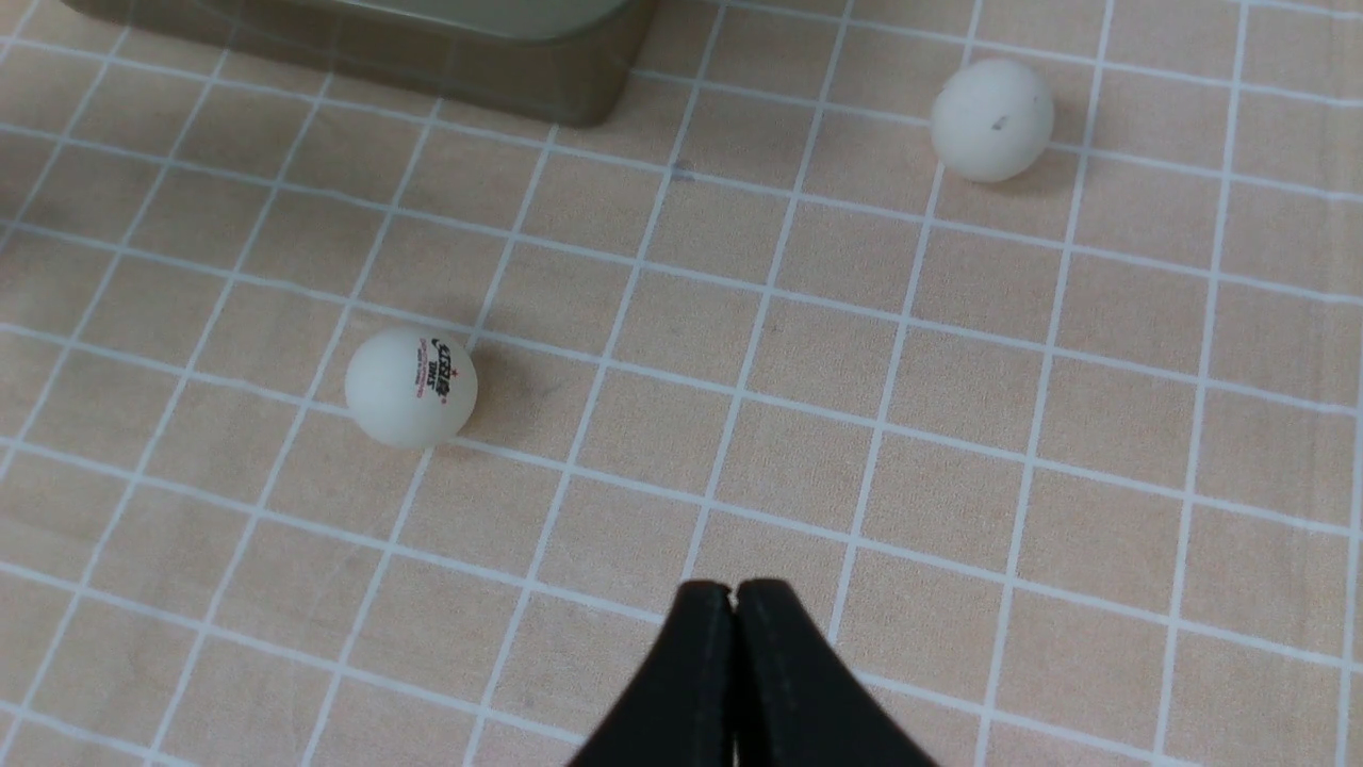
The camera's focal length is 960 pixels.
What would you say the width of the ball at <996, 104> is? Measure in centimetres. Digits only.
3.9
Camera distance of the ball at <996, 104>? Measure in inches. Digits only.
12.2
